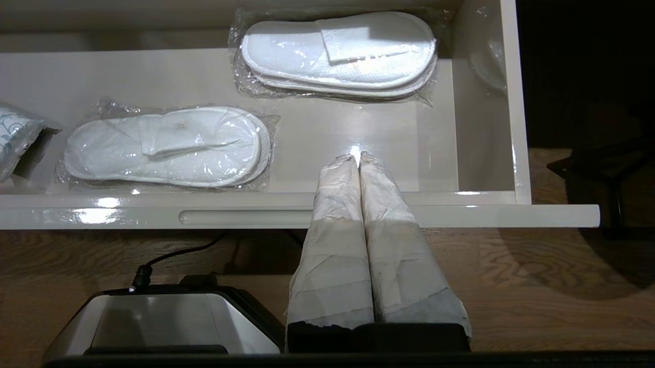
Tell me the distance from the viewpoint to the point at 109,322. Report lengths in millimeters. Answer: Somewhere near 597mm.
What depth would a depth sensor at the camera report for the point at 340,98? Report lengths in millimeters. Answer: The camera is 493mm from the point at 340,98.
What's the depth to the point at 581,185? Report lengths in millimeters. Answer: Roughly 830mm.
Is the point at 68,50 out past 200mm from the camera? (Y/N) Answer: Y
i need the depth for the point at 183,173
Report lengths in millimeters. Answer: Close to 452mm.
hey which is further back, the point at 400,17 or the point at 578,312 Answer: The point at 578,312, I'd say.
distance the point at 581,185 and the point at 109,322
Report lengths in millimeters. Answer: I'd say 1087mm.
Straight-line distance, the point at 183,173 to the point at 578,312? Report lengths in millimeters. Answer: Close to 932mm.
